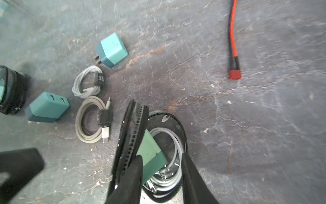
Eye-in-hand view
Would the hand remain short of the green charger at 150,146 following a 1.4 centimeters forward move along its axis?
yes
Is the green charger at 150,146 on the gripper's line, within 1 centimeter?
no
